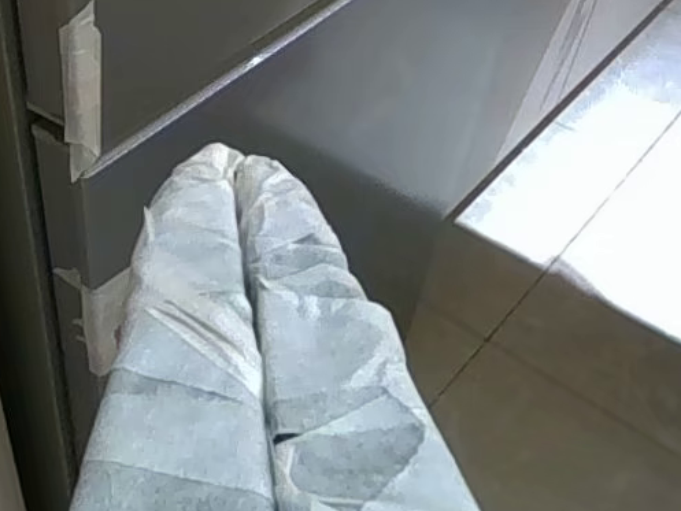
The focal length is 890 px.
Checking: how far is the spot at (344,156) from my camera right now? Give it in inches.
From where the picture was taken, the spot at (344,156) is about 30.8 inches away.
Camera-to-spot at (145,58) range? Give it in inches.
The distance between the lens and the spot at (145,58) is 18.8 inches.
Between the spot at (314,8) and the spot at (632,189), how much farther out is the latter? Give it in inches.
The front-to-back separation from the spot at (314,8) back to the spot at (632,189) is 43.0 inches.
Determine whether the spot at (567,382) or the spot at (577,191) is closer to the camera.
Between the spot at (577,191) and the spot at (567,382), the nearer to the camera turns out to be the spot at (567,382).
